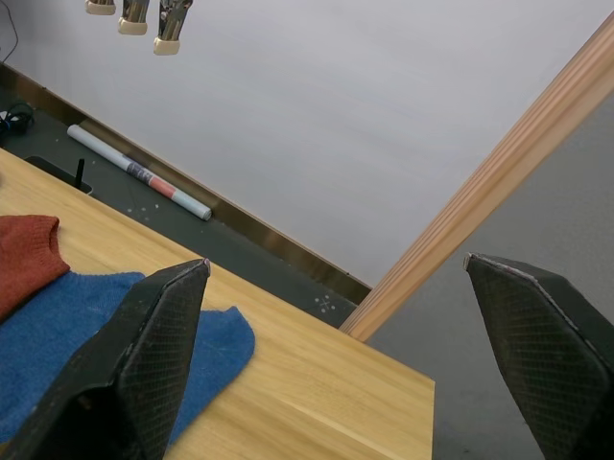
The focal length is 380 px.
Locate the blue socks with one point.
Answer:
[86, 331]

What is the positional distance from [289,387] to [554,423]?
29.1 centimetres

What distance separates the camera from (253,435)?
0.959 feet

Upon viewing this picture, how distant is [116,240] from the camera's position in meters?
0.381

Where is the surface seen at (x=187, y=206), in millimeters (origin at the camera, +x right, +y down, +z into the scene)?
(-413, -69, 1290)

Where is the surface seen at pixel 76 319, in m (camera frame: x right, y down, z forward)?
(-0.188, 0.076, 0.301)

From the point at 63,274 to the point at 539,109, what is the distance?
0.440 metres

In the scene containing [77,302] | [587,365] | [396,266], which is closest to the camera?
[587,365]

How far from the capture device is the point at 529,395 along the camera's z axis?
0.075 meters

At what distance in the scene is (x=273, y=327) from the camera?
372 mm

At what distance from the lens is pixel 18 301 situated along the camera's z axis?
0.302 meters

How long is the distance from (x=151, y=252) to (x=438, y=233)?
29.5cm

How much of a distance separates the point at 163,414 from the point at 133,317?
0.020 meters

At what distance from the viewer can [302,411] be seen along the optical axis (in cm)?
31.8

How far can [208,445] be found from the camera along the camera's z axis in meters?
0.277

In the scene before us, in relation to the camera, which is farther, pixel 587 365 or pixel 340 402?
pixel 340 402

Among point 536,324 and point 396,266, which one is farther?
point 396,266

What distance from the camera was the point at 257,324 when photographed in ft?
1.203
